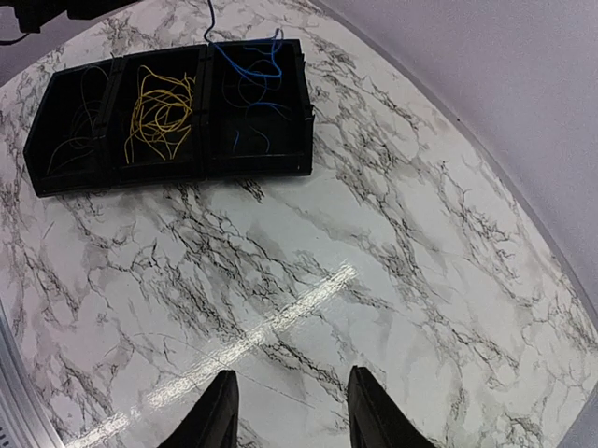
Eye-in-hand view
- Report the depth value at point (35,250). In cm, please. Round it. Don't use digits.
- thirty-four centimetres
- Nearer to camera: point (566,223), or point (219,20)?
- point (566,223)
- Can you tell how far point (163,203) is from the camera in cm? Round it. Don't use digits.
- thirty-seven centimetres
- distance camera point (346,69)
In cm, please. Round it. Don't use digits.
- forty-seven centimetres
